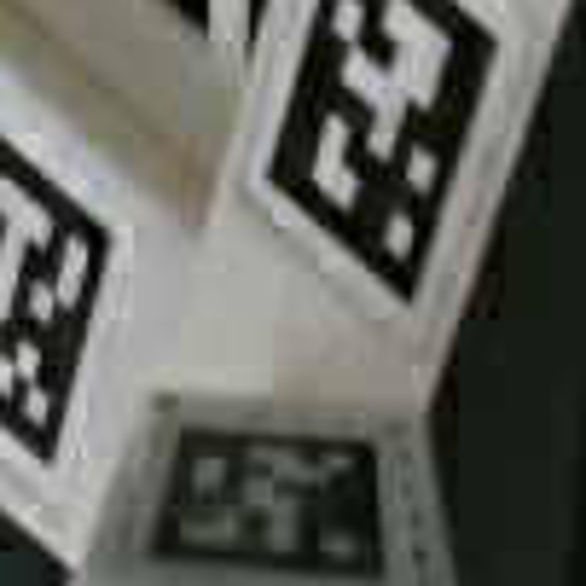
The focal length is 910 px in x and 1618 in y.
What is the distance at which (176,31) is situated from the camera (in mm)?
123

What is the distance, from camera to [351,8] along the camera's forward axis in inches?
4.41

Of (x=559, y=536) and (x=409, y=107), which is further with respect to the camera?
(x=559, y=536)

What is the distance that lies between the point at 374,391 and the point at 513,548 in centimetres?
12.0

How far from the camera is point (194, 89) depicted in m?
0.124

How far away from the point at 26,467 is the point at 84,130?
0.087 feet

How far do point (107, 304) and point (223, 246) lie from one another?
0.63 inches

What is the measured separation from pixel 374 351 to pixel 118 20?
1.65 inches

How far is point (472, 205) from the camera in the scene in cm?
11.5

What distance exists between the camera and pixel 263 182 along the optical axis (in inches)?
4.51

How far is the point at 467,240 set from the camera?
115 millimetres

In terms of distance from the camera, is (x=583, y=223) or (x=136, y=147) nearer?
(x=136, y=147)

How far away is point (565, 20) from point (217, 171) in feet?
0.367

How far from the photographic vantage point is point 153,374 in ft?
0.388

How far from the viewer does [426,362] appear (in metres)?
0.117

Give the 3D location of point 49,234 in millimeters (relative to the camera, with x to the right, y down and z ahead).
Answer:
(-31, -4, 116)

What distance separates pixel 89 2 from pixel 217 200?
2.4 centimetres

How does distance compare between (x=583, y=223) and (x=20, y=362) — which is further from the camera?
(x=583, y=223)

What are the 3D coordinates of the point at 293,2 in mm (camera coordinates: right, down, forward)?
(0, -20, 112)

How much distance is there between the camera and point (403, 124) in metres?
0.113

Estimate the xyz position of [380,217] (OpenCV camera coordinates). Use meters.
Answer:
(0.011, -0.005, 0.115)
